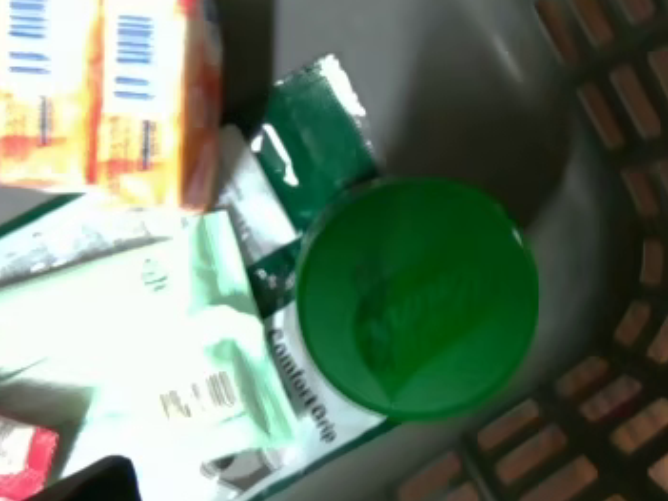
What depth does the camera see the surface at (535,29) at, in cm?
Around 22.3 cm
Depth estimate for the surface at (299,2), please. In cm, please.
Around 23.4 cm
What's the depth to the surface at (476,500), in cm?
Around 19.5 cm
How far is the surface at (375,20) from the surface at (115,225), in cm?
Around 12.0 cm
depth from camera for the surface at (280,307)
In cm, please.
Around 23.2 cm
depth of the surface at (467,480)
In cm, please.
Around 20.6 cm
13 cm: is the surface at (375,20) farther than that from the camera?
Yes
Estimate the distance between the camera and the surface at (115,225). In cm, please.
Around 22.9 cm
